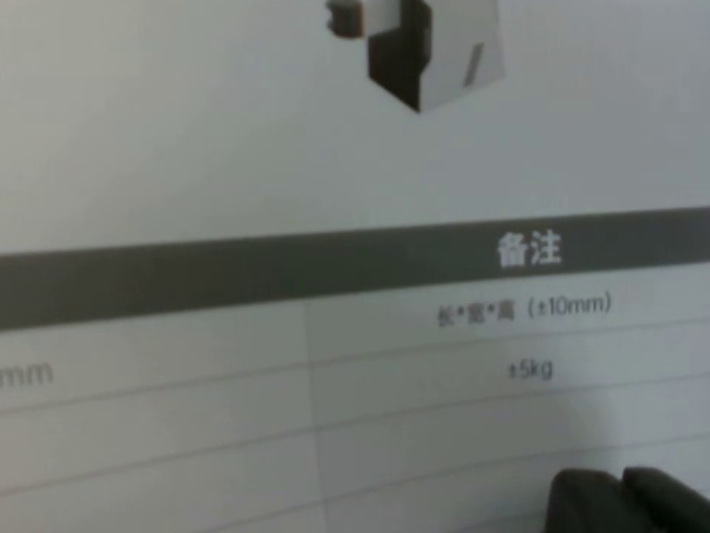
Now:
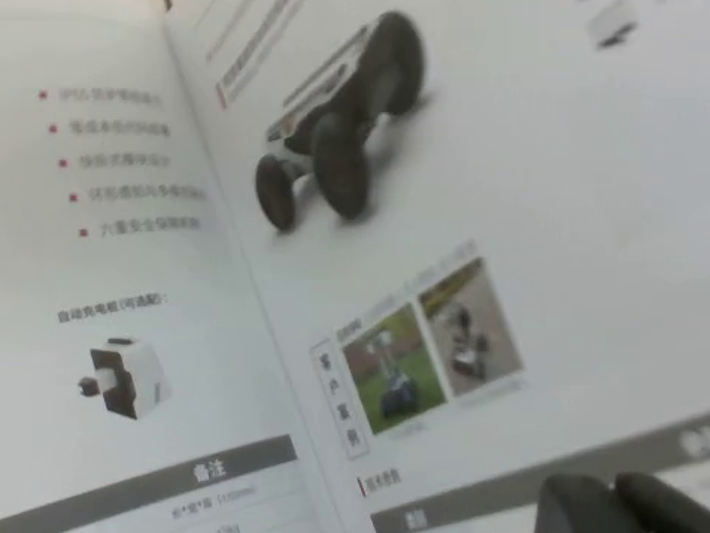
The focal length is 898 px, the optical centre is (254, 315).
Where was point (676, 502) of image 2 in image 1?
on the gripper
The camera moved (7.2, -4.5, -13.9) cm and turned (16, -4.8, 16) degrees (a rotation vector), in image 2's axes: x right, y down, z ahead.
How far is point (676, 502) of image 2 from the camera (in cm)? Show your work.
Same point in image 1: it moves with the camera, so can't triangulate
Depth ~ 10.2 cm
